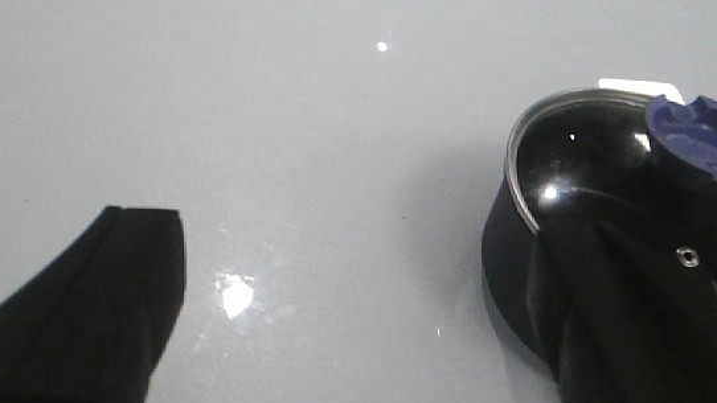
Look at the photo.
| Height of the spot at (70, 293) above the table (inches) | 10.6 |
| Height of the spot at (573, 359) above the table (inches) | 10.5 |
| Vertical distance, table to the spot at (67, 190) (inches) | 0.0 |
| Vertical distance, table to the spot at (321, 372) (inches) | 0.0 |
